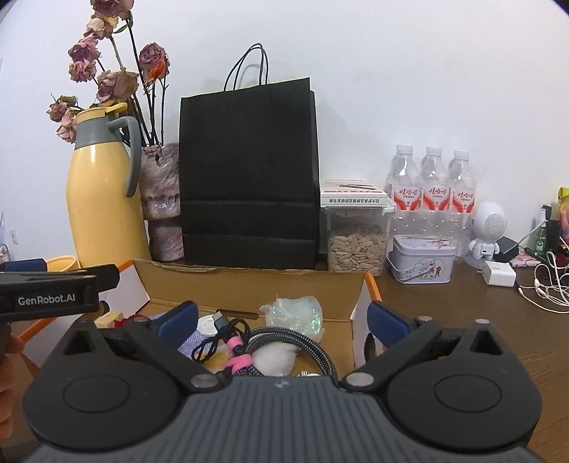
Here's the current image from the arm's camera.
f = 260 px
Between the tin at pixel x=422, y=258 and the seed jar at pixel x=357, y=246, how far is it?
about 0.112 metres
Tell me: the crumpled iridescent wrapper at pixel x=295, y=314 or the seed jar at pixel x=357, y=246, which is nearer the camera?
the crumpled iridescent wrapper
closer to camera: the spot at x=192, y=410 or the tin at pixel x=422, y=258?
the spot at x=192, y=410
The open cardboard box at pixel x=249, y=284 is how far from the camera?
about 0.325 metres
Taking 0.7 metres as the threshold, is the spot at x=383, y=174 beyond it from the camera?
no
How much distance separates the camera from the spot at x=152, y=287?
about 0.356 metres
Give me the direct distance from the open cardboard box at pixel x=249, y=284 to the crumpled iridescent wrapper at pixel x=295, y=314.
about 0.092 metres
